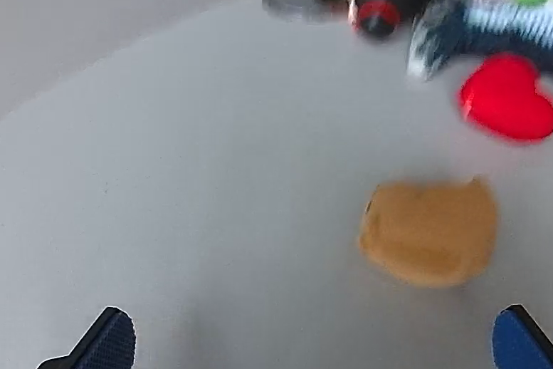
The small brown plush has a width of 5 cm.
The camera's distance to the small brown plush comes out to 14 cm.
